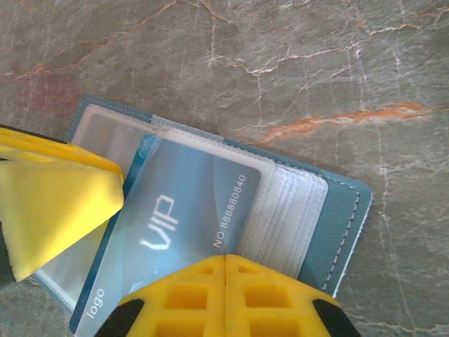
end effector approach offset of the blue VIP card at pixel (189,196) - 20 millimeters
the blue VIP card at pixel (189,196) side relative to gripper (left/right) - left
